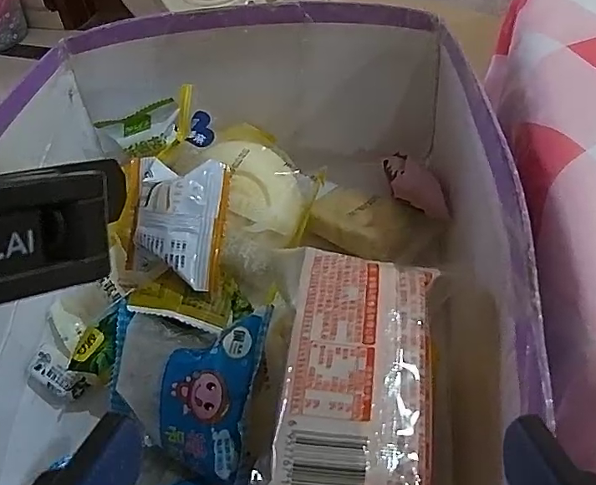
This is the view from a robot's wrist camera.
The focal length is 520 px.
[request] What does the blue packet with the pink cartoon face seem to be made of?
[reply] It seems to be made of thin, crinkly plastic film.
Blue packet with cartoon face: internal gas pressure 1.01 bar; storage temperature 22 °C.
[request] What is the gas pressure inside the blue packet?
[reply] 1.01 bar
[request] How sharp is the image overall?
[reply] Somewhat soft and grainy
[request] Are the camera and the purple-rimmed box at (x=525, y=296) less than 2.8 inches apart?
[reply] No.
[request] Distance of the purple-rimmed box at (x=525, y=296) relative to the snacks at (x=358, y=396)? Report lengths in inches. Digits only.
[reply] 2.5
[request] What's the z-distance of point (x=311, y=476) from the camera? Report lengths in inches. Digits only.
[reply] 5.8
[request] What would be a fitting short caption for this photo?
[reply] Packaged snacks in a purple-rimmed box
